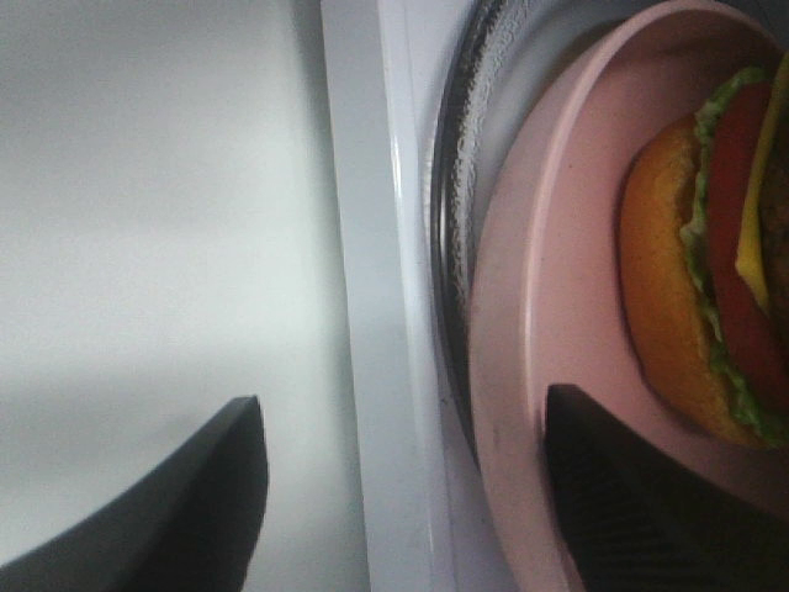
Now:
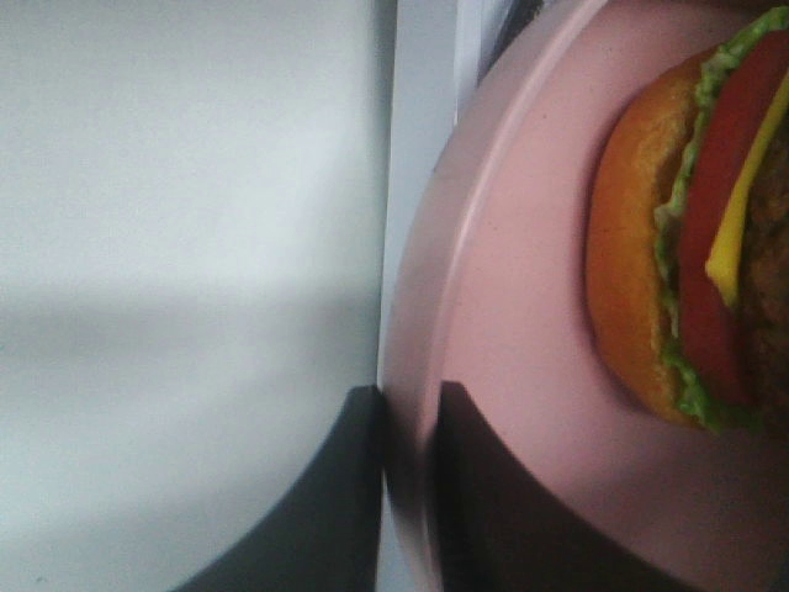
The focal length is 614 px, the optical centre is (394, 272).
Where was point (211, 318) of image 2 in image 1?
hidden
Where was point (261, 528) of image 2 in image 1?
on the gripper
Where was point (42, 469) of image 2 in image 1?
out of view
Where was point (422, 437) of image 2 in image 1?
moved
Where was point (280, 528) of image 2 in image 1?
on the gripper
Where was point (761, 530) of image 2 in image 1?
out of view
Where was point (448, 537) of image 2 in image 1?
on the gripper
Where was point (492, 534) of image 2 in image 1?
on the gripper
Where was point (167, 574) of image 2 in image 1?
out of view
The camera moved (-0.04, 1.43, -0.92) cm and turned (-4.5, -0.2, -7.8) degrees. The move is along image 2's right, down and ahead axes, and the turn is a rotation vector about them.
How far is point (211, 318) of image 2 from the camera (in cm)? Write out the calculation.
Same point in image 1: hidden, so can't triangulate
Depth by eye ≈ 18.1 cm
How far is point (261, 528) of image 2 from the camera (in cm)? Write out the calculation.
Same point in image 1: it moves with the camera, so can't triangulate
Depth by eye ≈ 7.3 cm
